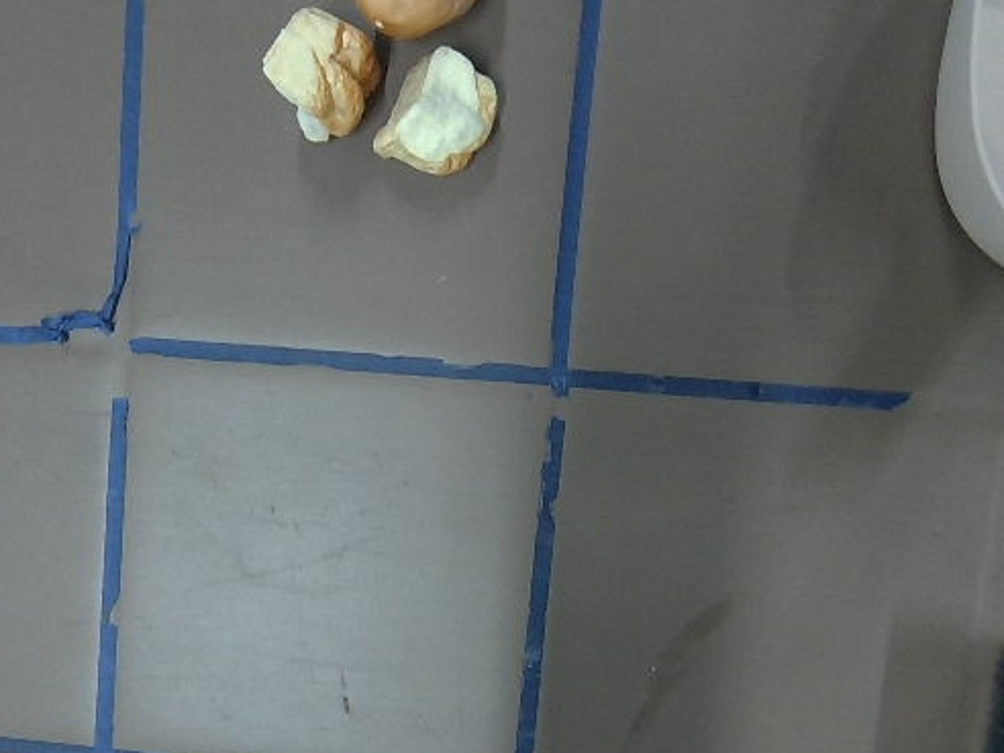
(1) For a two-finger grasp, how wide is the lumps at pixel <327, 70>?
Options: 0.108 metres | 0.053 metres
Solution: 0.053 metres
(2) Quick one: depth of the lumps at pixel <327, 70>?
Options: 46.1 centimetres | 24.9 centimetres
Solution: 46.1 centimetres
